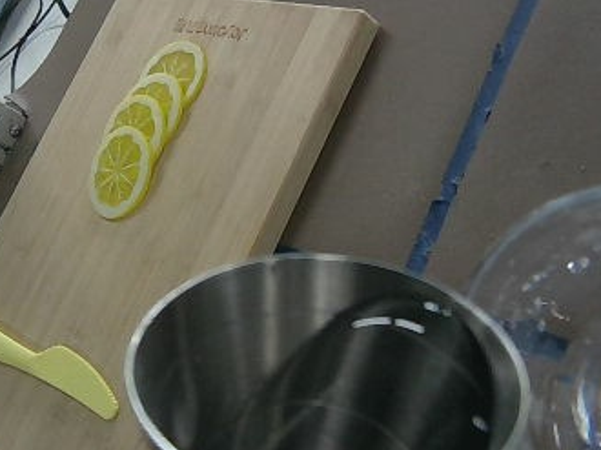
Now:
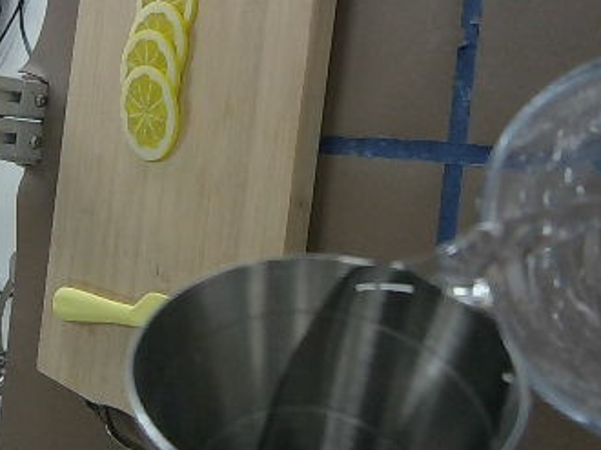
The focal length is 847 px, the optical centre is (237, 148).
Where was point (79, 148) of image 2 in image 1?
[36, 185]
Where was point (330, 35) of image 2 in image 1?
[317, 153]
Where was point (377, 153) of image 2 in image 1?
hidden
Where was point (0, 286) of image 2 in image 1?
out of view
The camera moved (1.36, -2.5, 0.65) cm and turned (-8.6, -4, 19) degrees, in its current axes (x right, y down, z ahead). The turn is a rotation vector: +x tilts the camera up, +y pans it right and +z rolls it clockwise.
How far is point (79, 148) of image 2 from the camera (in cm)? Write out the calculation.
Match in image 1: (36, 185)
Lens distortion: small
Without the rotation = (36, 185) rotated by (8.6, 4, -19) degrees = (99, 113)
Parallax in y = 113 - 148 = -35 px
Pixels from centre = 113 - 148 = -35 px
Depth = (focal length × move down - pixels from centre × move ahead) / parallax = (847 × (-2.5) - (-35) × 0.65) / (-35) = (-2117.5 - (-22.75)) / (-35) = -2094.75 / (-35) = 59.9 cm
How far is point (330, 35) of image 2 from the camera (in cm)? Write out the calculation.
Match in image 1: (317, 153)
Lens distortion: small
Without the rotation = (317, 153) rotated by (8.6, 4, -19) degrees = (354, -10)
Parallax in y = -10 - 35 = -45 px
Pixels from centre = -10 - 148 = -158 px
Depth = (focal length × move down - pixels from centre × move ahead) / parallax = (847 × (-2.5) - (-158) × 0.65) / (-45) = (-2117.5 - (-102.7)) / (-45) = -2014.8 / (-45) = 44.8 cm
